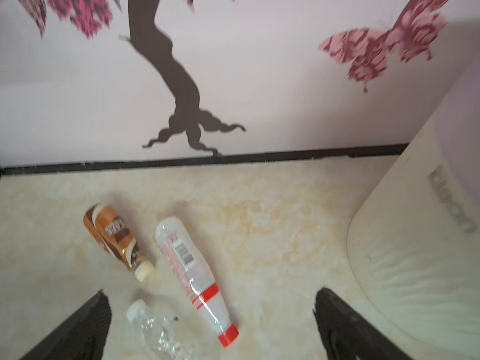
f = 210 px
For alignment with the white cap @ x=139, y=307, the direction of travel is left.
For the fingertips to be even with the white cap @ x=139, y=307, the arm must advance 0.163 metres.
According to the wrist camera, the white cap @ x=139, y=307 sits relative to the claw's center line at 0.243 metres down.
